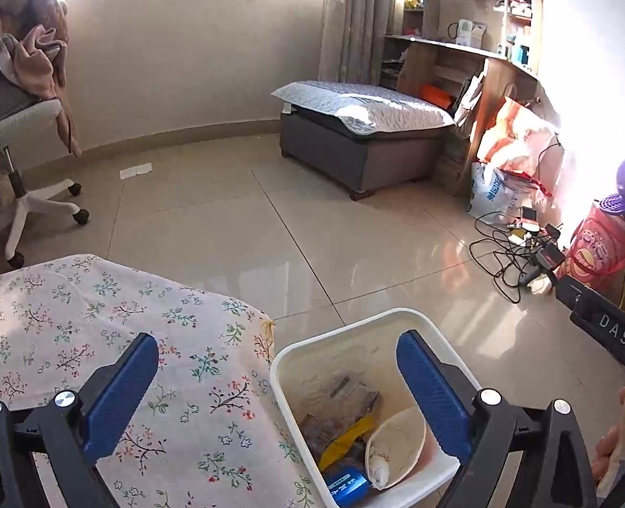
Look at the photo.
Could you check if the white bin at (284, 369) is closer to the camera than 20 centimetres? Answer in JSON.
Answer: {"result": false}
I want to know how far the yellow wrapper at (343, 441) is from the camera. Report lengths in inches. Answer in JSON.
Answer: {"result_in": 14.7}
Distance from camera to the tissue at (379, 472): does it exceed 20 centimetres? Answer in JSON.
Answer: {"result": true}
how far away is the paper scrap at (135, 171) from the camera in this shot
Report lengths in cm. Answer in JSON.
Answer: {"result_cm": 122.6}
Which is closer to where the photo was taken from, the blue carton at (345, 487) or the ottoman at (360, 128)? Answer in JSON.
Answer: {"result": "blue carton"}
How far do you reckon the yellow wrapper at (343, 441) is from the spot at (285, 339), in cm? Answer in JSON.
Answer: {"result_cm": 29.5}
